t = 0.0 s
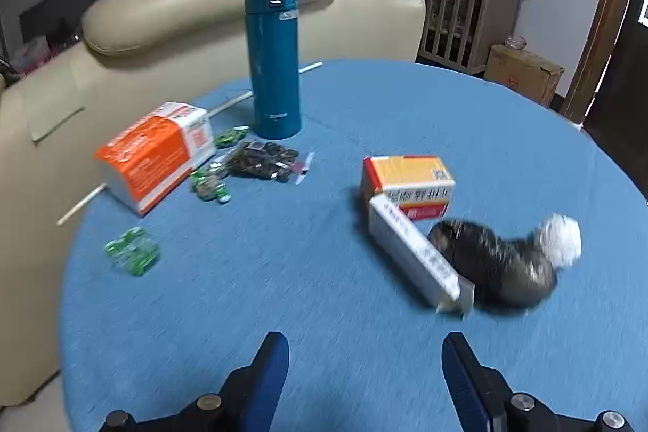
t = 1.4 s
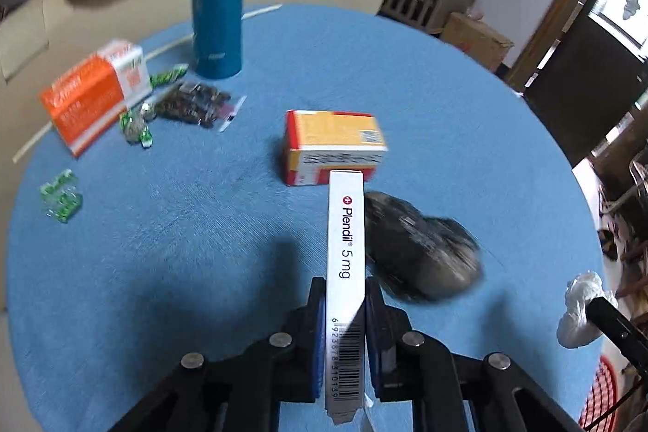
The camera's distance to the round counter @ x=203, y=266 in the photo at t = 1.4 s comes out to 19.8cm.
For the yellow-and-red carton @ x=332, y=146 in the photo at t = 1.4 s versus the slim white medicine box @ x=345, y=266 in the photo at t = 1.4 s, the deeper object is the yellow-and-red carton.
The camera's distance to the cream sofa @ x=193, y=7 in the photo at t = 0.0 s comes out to 35.7cm.
